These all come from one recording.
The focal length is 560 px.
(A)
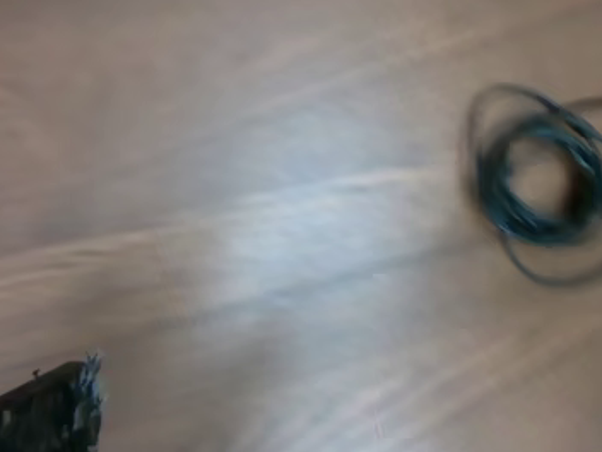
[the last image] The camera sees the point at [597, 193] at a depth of 47.6 cm.
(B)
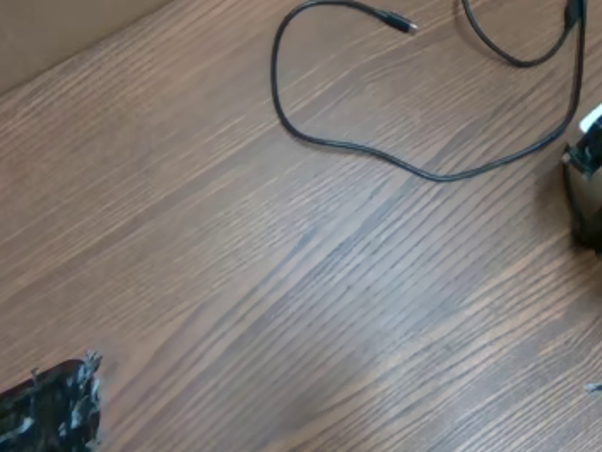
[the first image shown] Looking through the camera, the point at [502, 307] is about 45.5 cm away.
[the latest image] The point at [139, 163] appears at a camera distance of 49.6 cm.
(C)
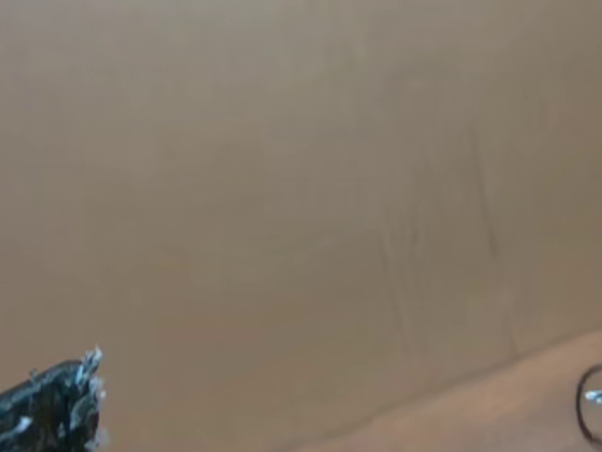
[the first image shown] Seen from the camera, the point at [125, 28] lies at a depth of 43.7 cm.
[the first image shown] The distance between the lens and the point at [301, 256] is 43.7 cm.
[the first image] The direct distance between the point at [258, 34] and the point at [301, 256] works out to 18.1 cm.
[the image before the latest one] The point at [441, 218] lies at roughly 46.0 cm from the camera.
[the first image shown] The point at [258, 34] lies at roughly 45.1 cm from the camera.
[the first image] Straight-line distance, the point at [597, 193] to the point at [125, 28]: 42.3 cm.
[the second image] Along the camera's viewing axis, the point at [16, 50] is 48.9 cm out.
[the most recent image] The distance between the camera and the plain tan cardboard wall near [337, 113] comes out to 62.8 cm.
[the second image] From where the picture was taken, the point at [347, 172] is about 47.6 cm away.
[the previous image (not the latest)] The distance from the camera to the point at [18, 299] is 47.9 cm.
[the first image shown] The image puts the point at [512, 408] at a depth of 44.8 cm.
